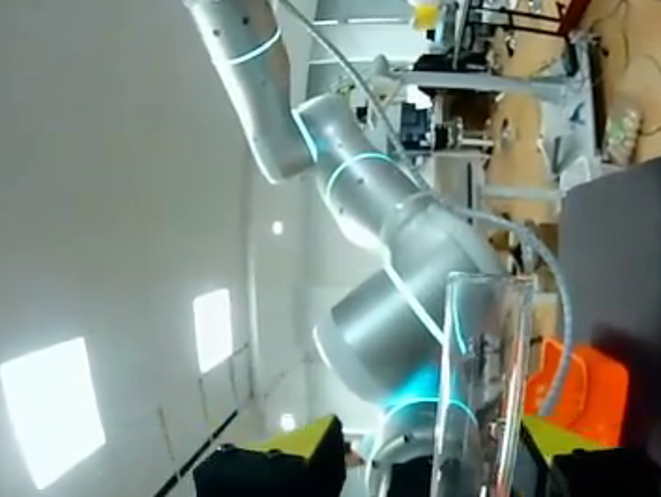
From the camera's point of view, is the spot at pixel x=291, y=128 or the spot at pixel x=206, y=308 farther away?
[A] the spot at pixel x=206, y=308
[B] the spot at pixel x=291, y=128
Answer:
[A] the spot at pixel x=206, y=308
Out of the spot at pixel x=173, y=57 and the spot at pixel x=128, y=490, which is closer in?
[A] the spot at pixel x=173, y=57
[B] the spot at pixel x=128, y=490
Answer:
[B] the spot at pixel x=128, y=490
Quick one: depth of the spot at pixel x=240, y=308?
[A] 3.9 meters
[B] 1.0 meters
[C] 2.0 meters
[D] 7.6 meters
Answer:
[A] 3.9 meters
